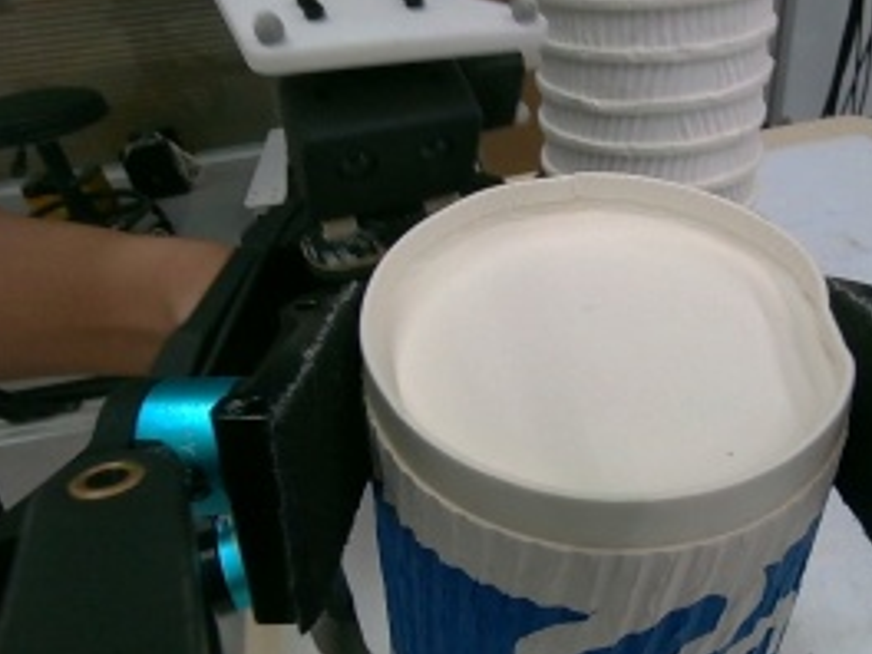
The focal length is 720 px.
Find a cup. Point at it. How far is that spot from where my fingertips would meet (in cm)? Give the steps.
Where the fingertips would meet: at (592, 423), depth ≈ 11.2 cm
Cup: at (609, 361), depth ≈ 9.2 cm
Ahead = object depth - fingertip depth = 9.2 - 11.2 = -2.0 cm
Right of the fingertips ≈ 0.1 cm
Down from the fingertips ≈ -0.9 cm
Distance = √(ahead² + right² + down²) = √((-2.0)² + 0.1² + (-0.9)²) = 2.2 cm
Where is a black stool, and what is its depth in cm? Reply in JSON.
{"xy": [18, 120], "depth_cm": 158.8}
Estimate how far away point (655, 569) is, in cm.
7.7
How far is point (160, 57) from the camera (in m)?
2.299
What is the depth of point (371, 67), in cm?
15.9
